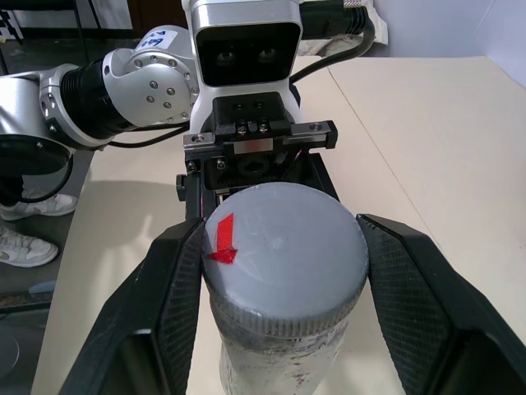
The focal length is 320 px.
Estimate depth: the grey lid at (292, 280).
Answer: 0.081 meters
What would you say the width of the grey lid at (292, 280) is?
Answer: 0.045 meters
